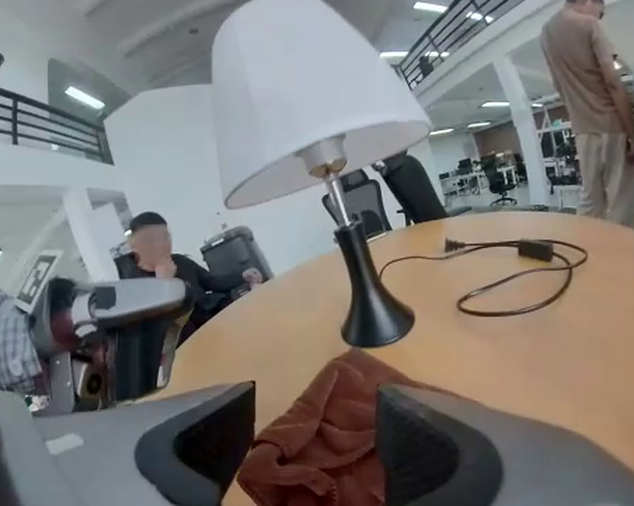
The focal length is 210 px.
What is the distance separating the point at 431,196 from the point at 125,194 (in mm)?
3011

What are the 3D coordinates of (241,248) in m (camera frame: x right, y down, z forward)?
(-0.762, -0.053, 2.101)

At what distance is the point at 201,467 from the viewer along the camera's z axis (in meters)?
0.041

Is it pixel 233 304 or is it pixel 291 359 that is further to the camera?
pixel 233 304

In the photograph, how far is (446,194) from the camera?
4519mm

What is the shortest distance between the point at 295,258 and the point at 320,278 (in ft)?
6.914

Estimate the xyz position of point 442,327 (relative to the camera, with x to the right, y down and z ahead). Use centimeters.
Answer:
(14.1, 7.9, 20.6)

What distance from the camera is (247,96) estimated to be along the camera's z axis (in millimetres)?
126

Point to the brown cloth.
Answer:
(338, 393)

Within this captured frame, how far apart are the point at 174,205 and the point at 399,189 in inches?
93.14

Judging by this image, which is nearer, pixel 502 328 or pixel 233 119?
pixel 233 119

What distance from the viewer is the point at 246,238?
2.144 meters

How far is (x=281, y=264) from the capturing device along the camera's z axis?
2572mm

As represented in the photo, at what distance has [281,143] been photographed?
0.389 ft

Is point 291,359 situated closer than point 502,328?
No

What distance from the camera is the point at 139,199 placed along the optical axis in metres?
2.055

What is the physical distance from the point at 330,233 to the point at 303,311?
2.432m

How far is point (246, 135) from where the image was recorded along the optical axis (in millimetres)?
128
